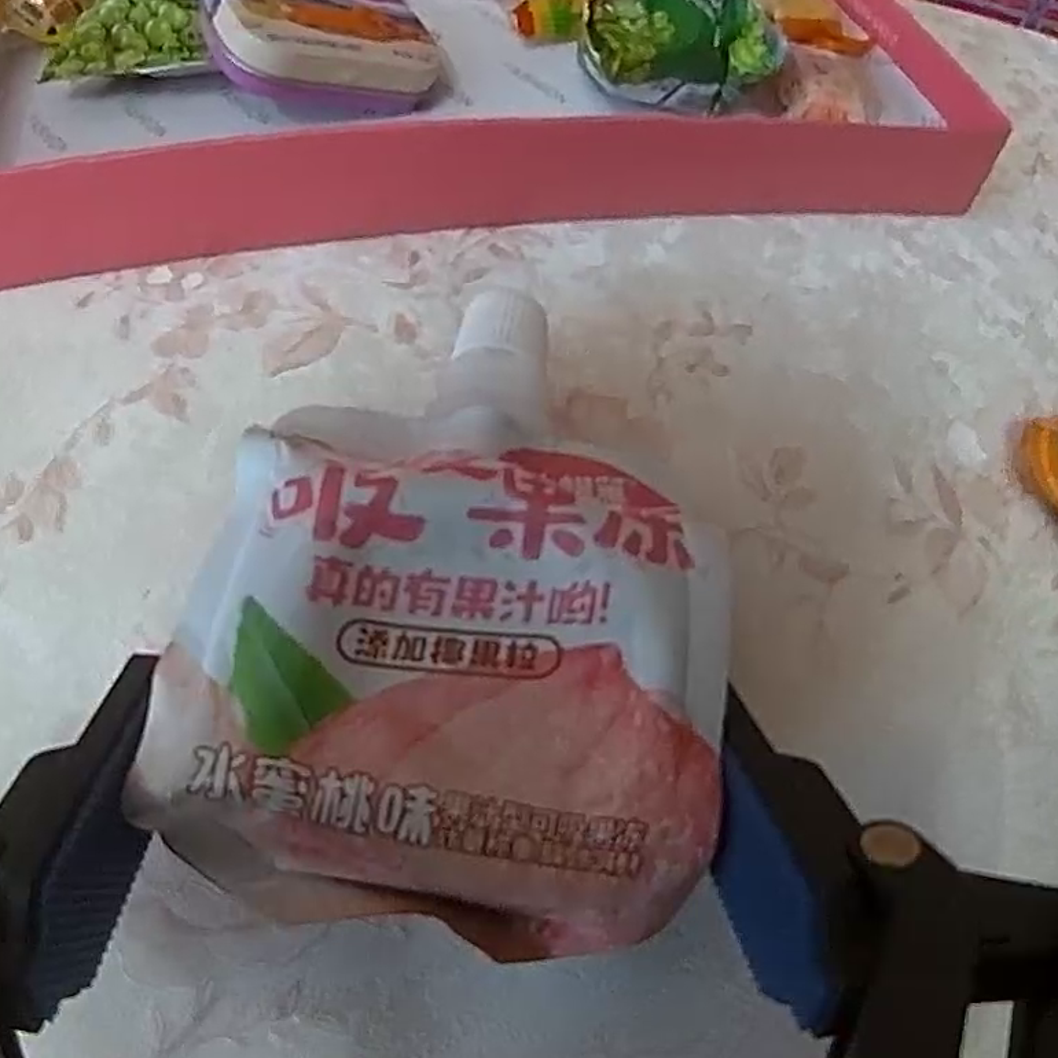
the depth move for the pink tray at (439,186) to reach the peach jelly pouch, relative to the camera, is closer
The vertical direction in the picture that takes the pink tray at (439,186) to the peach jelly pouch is down.
